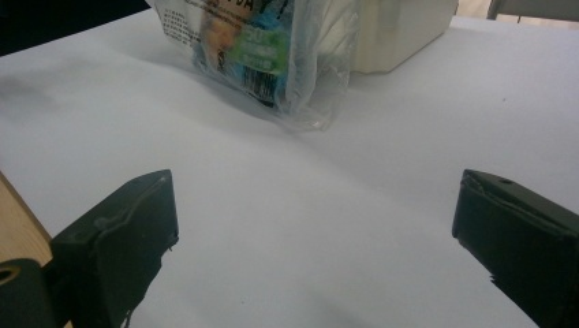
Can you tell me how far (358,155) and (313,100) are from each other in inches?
2.42

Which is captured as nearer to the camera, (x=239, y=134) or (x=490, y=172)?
(x=490, y=172)

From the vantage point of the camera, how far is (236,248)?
17.7 centimetres

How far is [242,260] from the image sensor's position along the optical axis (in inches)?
6.72

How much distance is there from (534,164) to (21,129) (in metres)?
0.446

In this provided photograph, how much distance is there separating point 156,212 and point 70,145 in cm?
25.1

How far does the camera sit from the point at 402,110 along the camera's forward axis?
0.858ft

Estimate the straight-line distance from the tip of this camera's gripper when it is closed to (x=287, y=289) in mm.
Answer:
75

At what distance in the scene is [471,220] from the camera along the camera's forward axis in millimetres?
80

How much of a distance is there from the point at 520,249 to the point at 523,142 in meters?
0.199

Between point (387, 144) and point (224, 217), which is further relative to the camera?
point (387, 144)

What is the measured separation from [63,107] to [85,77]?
69mm

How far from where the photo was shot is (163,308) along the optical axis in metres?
0.155

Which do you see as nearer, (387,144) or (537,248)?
(537,248)

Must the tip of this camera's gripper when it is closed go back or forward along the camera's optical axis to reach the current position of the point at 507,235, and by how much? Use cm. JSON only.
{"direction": "back", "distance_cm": 4.2}

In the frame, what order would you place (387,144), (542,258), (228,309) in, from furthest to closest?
(387,144) > (228,309) > (542,258)

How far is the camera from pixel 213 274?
0.546 feet

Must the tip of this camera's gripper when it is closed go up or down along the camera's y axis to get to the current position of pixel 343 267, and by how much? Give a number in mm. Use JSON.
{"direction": "down", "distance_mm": 50}

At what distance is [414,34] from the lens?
0.299 m

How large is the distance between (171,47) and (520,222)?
17.53 inches

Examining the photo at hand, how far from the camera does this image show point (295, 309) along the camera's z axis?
149 millimetres

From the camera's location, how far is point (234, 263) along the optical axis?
0.170 m

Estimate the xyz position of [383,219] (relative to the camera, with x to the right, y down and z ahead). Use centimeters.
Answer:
(5.8, 3.4, 18.3)

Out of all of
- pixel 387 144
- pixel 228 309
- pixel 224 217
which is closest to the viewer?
pixel 228 309

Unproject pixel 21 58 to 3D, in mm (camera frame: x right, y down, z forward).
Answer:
(-392, -154, 432)

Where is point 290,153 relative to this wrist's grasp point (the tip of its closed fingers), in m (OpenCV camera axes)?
(-0.008, -0.014, 0.121)

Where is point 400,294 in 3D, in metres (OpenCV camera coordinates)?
(0.057, 0.066, 0.150)
